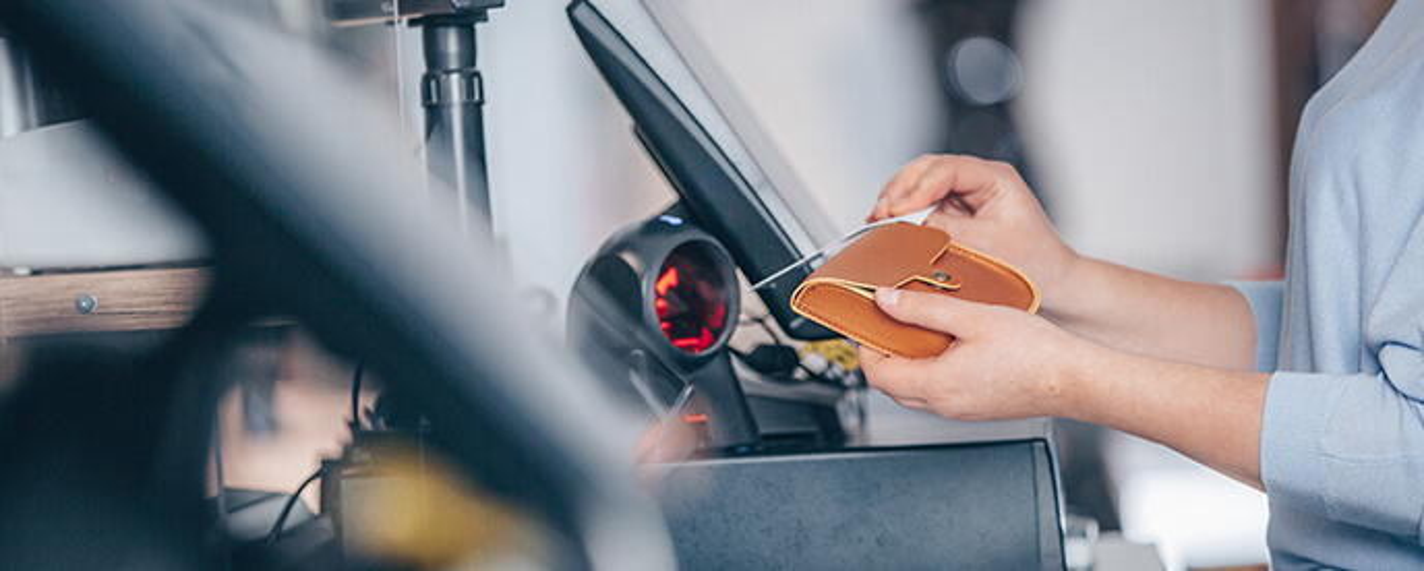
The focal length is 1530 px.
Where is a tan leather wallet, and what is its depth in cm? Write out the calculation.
Position in the image: (911, 274)
Edges: (791, 296), (1027, 278)
Size in the image = √((1027 - 791)² + (296 - 278)²) = 237 px
Physical size ≈ 12.5 cm
Distance from the camera = focal length · physical size / size in the image = 1530 · 12.5 / 237 = 80.7 cm
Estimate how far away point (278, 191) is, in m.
0.505
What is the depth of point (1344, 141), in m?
0.837
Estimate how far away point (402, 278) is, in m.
0.537
